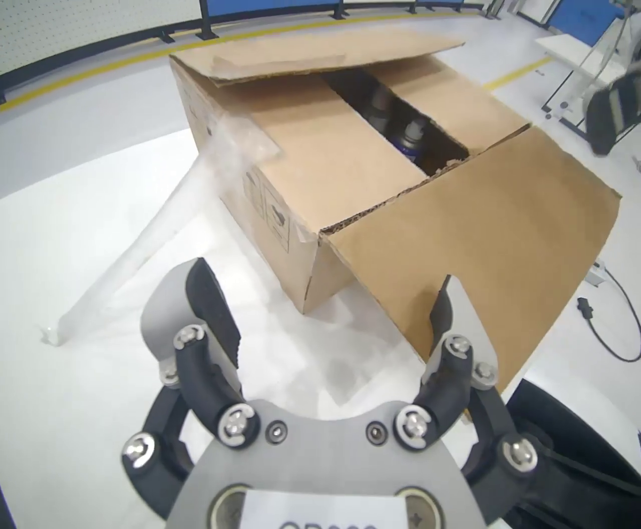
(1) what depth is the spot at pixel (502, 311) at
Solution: about 13.8 centimetres
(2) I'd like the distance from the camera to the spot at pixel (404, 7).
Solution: about 266.1 centimetres
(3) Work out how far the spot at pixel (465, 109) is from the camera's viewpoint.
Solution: about 24.7 centimetres
